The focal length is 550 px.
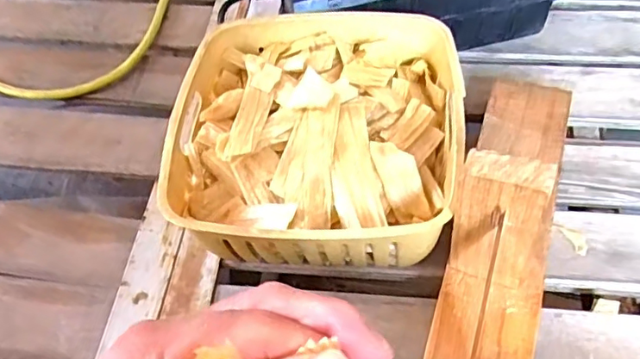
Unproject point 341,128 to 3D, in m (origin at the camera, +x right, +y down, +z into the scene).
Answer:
(0.014, -0.033, 0.356)

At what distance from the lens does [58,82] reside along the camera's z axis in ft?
1.635

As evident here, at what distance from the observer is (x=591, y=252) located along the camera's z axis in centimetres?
36.7

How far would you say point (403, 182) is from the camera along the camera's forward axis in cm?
33.8

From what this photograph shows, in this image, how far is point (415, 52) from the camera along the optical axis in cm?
41.0

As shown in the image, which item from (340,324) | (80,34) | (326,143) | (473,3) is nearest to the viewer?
(340,324)

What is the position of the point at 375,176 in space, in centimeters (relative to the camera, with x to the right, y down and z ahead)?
(3.4, -0.2, 33.6)

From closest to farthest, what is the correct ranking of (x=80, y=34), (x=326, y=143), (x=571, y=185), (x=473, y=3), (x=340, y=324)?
(x=340, y=324) → (x=326, y=143) → (x=571, y=185) → (x=473, y=3) → (x=80, y=34)

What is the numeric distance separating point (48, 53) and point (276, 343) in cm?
45.5

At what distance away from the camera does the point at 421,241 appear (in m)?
0.329

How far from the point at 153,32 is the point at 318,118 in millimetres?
249

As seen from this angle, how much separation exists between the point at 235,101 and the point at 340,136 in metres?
0.076

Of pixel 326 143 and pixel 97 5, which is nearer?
pixel 326 143

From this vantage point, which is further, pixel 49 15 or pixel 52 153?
pixel 49 15

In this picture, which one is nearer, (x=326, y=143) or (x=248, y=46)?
(x=326, y=143)

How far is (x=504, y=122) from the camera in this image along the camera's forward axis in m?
0.408

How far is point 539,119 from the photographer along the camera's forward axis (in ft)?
1.333

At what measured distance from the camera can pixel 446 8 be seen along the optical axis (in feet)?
1.426

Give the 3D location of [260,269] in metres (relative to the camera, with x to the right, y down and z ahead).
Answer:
(-0.042, 0.064, 0.389)

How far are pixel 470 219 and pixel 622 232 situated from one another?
0.486 ft

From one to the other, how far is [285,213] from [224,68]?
5.89 inches

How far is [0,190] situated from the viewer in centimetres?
88.1

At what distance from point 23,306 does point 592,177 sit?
41.6 cm
